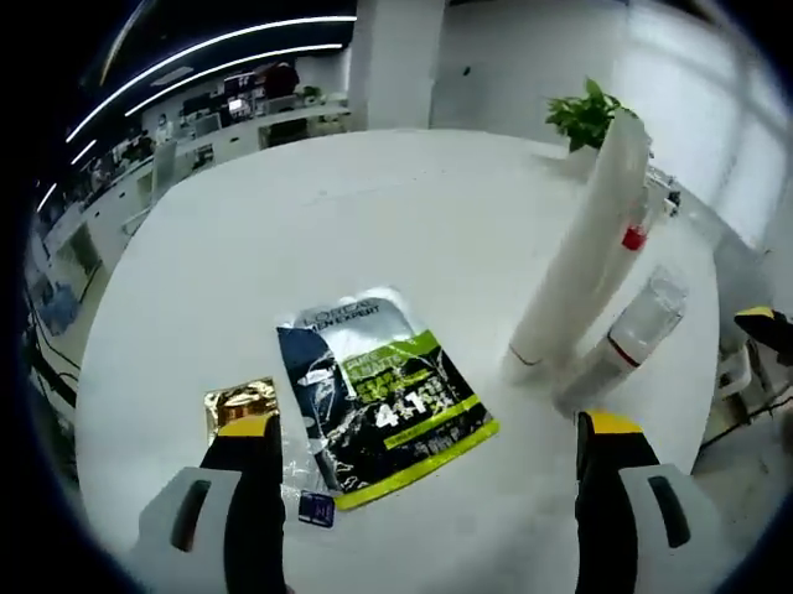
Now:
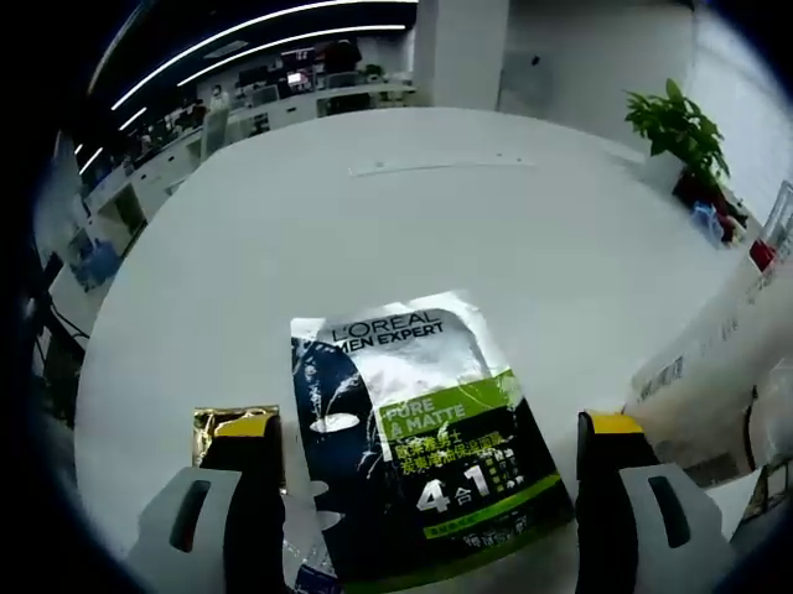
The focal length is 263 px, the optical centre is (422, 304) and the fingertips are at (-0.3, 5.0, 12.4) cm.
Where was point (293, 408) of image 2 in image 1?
[284, 372]
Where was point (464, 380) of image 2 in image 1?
[397, 339]
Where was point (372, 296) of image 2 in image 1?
[328, 294]
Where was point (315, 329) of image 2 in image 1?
[292, 320]
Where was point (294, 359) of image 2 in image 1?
[280, 341]
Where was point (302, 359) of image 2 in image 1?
[286, 340]
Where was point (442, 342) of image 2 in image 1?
[380, 317]
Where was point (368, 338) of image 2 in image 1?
[329, 320]
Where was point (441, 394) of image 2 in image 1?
[382, 349]
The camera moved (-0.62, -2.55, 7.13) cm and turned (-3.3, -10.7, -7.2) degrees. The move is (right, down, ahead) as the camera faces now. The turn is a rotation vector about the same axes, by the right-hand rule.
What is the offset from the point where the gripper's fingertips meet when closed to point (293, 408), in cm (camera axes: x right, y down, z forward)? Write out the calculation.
Same point in image 1: (284, 372)
Lens distortion: too large to triangulate
Depth ≈ 12.3 cm
Right of the camera ≈ -7.0 cm
Down from the camera ≈ 5.7 cm
Offset = (right, down, depth) - fingertips = (-7.0, 5.7, 12.3) - (-0.3, 5.0, 12.4) = (-6.7, 0.7, -0.1) cm
Between the fingers? no
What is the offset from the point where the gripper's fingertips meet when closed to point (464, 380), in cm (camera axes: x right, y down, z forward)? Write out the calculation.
Same point in image 1: (397, 339)
Lens distortion: small
Without the rotation = (397, 339) rotated by (3.3, 10.7, 7.2) degrees = (443, 323)
Parallax in y = 323 - 380 = -57 px
Pixels from centre = 323 - 304 = 19 px
Depth = (focal length * move down - pixels from centre * move ahead) / parallax = (263 * (-2.55) - 19 * 7.13) / (-57) = (-670.65 - 135.47) / (-57) = -806.12 / (-57) = 14.1 cm
Right of the camera = (x - centre x) * depth / focal length = (464 - 422) * 14.1 / 263 = 2.3 cm
Down from the camera = (y - centre y) * depth / focal length = (380 - 304) * 14.1 / 263 = 4.1 cm
Offset = (right, down, depth) - fingertips = (2.3, 4.1, 14.1) - (-0.3, 5.0, 12.4) = (2.6, -0.9, 1.7) cm
Between the fingers? no
